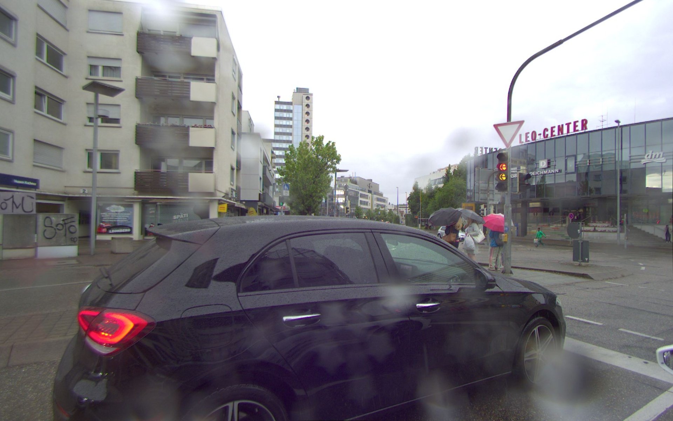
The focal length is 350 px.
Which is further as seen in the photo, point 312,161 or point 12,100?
point 312,161

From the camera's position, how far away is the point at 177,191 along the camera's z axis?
21886 mm

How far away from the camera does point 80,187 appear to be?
21.2m

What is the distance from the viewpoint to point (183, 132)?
71.0 ft

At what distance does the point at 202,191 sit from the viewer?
2207 centimetres

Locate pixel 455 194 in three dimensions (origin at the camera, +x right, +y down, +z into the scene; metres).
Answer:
(22.72, -3.53, 67.47)

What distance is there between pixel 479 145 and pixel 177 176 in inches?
714

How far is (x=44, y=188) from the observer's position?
19395 millimetres

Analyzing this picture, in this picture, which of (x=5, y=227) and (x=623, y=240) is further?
(x=623, y=240)

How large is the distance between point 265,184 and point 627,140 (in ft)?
137

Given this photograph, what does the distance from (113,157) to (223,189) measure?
6887 millimetres

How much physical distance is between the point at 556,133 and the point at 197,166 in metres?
21.6

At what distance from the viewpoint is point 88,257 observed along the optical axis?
12.6 m

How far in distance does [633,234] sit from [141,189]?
4703cm

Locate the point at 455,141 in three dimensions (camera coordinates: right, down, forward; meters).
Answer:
(3.50, -2.06, 10.36)

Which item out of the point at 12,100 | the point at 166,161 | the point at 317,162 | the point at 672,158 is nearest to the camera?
the point at 12,100

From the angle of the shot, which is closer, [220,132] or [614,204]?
[220,132]

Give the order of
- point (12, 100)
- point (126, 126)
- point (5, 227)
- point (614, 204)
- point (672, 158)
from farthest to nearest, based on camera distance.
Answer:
point (614, 204), point (672, 158), point (126, 126), point (12, 100), point (5, 227)

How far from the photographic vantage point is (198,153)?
2345 centimetres

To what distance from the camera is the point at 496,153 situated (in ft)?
33.1

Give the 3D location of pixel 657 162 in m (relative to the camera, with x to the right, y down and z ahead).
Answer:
(31.41, -4.82, 34.01)

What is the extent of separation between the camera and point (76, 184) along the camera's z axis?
69.2 feet

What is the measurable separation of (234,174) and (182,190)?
395 inches
